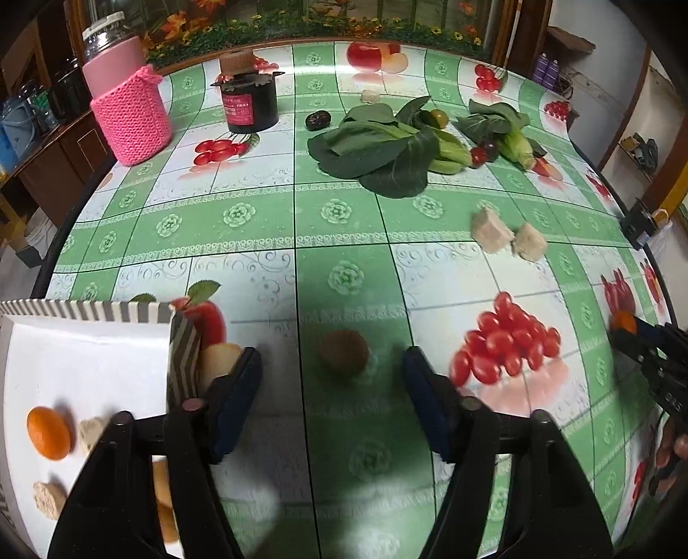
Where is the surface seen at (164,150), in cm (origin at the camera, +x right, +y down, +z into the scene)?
(-18.9, -14.8, 22.9)

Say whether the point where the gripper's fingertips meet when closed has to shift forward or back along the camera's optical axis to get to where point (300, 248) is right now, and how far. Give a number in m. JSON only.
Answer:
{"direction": "forward", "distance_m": 0.029}

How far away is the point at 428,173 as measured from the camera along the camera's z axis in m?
0.203

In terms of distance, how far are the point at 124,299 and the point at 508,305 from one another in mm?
252

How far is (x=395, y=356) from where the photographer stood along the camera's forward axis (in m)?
0.128

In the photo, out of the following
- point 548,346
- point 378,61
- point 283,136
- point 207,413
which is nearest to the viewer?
point 207,413

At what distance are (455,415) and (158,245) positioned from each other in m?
0.199

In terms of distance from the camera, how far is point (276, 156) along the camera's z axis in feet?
0.689

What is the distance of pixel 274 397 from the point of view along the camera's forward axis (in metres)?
0.116

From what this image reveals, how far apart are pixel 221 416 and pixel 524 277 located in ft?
0.644

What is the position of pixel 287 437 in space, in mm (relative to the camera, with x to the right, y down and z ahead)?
(-20, 72, 107)

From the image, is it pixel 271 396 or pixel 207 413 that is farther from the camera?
pixel 271 396

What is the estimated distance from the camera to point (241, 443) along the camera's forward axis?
104 millimetres

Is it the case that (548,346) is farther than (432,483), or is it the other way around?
(548,346)

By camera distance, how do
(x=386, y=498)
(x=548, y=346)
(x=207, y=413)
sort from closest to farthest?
(x=207, y=413), (x=386, y=498), (x=548, y=346)

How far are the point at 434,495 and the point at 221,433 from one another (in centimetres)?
10.4

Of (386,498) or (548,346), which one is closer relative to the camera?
(386,498)

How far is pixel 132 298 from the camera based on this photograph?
139 millimetres

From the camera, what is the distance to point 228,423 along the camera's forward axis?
0.075 metres

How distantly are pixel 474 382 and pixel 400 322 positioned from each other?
5.4cm

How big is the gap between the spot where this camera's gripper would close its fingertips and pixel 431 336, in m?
0.054

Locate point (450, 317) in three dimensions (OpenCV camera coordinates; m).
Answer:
(0.067, 0.020, 0.138)

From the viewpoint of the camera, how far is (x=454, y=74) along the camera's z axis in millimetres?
286

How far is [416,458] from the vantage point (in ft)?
0.333

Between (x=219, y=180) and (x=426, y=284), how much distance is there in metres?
0.176

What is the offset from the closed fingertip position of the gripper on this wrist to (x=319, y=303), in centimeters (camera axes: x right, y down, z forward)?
(-0.6, -2.3, 1.1)

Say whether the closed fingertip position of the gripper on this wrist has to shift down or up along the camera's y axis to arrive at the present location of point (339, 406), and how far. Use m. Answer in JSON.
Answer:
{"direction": "down", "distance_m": 0.024}
